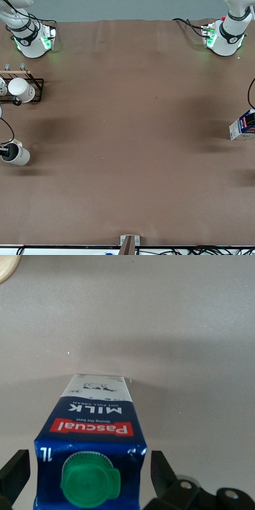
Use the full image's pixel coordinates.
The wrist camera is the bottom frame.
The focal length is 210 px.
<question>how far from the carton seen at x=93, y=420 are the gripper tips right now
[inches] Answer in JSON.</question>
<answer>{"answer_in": 1.4}</answer>
